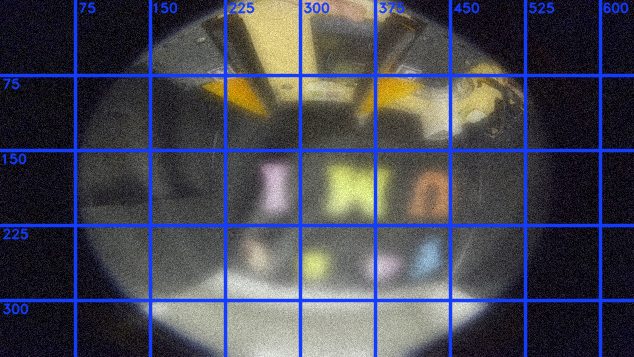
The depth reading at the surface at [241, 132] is 34.7 in.
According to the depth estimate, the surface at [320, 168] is 35.1 in from the camera.
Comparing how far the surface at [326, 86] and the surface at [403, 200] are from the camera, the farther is the surface at [403, 200].
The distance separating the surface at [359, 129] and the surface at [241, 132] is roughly 28.0 in.
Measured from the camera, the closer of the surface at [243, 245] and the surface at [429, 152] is the surface at [429, 152].
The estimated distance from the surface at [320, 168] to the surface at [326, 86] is 19.6 in.
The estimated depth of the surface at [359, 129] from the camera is 33.2 in.
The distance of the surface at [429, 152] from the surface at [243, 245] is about 56.7 in.
